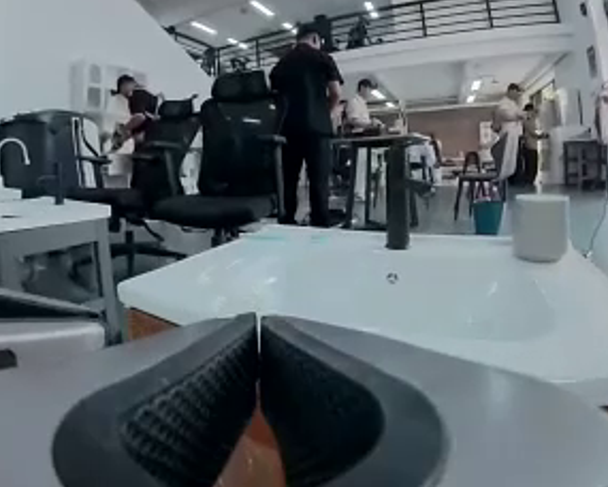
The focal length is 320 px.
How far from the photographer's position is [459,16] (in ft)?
16.40

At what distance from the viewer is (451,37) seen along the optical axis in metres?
5.04

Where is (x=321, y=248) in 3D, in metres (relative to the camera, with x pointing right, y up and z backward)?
(0.032, -0.011, -0.623)

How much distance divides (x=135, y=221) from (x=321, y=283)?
1.63 m

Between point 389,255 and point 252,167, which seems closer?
point 389,255

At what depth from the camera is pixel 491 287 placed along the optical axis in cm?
43.5

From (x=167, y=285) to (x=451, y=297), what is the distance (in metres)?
0.38

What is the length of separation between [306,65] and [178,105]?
3.116 ft

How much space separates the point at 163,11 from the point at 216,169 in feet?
30.18

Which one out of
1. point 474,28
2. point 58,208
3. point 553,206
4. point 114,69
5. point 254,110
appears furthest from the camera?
point 474,28

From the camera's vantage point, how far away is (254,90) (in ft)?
5.51

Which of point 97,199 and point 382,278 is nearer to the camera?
point 382,278

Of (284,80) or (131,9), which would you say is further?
(131,9)

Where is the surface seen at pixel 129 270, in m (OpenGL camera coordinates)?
(-1.011, -0.196, -1.759)

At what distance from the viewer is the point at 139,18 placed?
3461 mm

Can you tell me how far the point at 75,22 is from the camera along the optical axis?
262.1cm

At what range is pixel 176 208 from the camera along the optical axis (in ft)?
4.50

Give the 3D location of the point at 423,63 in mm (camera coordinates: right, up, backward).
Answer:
(2435, 3341, -5471)

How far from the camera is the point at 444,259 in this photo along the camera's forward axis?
536 mm

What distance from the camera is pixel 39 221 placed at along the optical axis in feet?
2.83

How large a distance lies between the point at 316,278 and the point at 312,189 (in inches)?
68.97

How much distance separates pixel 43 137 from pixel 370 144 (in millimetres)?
2443

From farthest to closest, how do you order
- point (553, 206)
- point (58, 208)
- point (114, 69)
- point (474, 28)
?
point (474, 28), point (114, 69), point (58, 208), point (553, 206)
